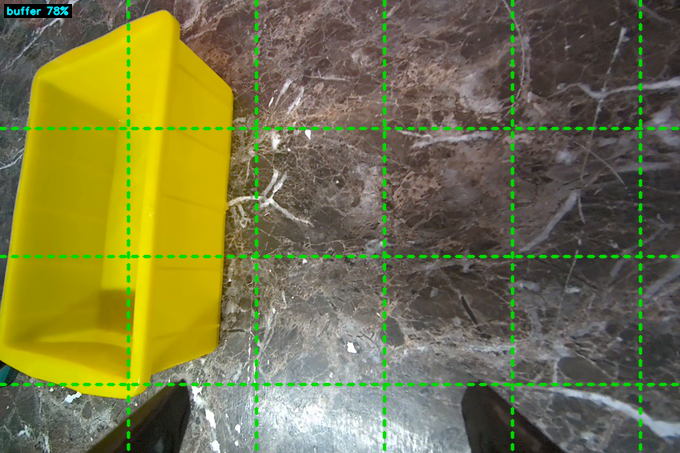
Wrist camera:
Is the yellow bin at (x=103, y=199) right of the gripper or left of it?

left

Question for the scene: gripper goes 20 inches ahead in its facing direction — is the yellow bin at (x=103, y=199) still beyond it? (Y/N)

N

